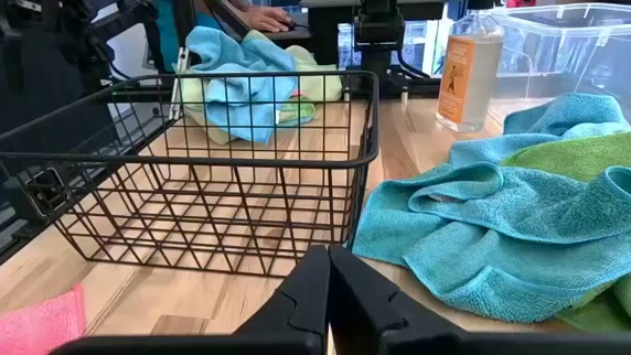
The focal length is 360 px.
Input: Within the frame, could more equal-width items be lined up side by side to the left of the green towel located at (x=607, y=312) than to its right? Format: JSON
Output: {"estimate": "yes"}
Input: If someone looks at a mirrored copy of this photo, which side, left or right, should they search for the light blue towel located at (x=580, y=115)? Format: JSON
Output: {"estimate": "left"}
